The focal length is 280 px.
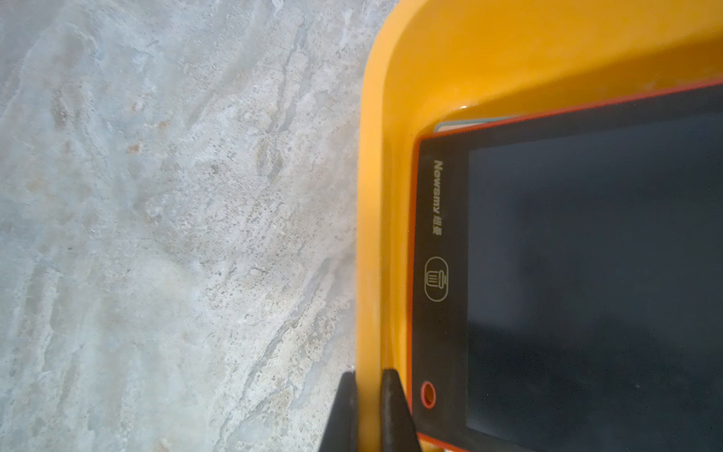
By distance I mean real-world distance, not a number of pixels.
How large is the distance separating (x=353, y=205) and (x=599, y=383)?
0.437 feet

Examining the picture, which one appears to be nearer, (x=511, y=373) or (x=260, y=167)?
(x=511, y=373)

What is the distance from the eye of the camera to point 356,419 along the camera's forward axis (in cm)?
7.4

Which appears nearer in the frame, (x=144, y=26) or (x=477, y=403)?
(x=477, y=403)

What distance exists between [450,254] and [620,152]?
0.079 m

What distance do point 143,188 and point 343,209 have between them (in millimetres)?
138

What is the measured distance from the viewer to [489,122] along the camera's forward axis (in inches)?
5.53

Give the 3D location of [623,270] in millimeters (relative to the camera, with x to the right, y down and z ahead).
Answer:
(102, 16, 106)

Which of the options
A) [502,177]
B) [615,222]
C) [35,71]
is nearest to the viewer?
[615,222]

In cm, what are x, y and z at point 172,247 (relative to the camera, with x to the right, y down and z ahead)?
(-12.2, 1.3, 18.6)

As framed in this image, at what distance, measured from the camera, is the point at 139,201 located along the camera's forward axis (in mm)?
193

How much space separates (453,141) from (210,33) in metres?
0.178

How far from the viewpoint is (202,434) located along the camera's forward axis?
0.566ft

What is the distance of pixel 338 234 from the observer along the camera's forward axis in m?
0.167

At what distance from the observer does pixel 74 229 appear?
200 millimetres

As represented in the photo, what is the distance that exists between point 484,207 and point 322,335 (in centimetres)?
11.1

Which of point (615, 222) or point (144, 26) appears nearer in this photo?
point (615, 222)

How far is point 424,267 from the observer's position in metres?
0.148

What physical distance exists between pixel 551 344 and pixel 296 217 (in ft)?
0.466

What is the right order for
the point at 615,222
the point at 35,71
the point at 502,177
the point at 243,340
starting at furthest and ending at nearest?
the point at 35,71 → the point at 243,340 → the point at 502,177 → the point at 615,222

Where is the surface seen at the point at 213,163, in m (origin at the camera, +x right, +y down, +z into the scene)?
(-0.096, -0.038, 0.186)

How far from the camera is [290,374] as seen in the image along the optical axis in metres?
0.166

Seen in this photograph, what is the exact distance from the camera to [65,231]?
20.1cm
